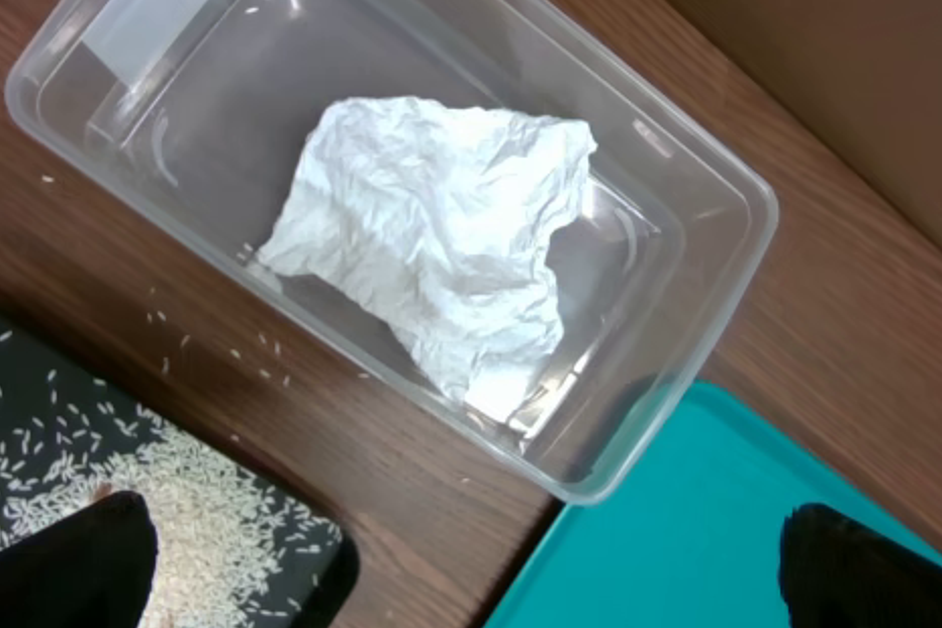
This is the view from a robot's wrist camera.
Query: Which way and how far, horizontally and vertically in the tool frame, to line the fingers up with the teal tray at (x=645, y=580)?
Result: Right 10.9 cm, down 27.2 cm.
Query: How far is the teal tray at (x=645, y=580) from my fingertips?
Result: 36.8 cm.
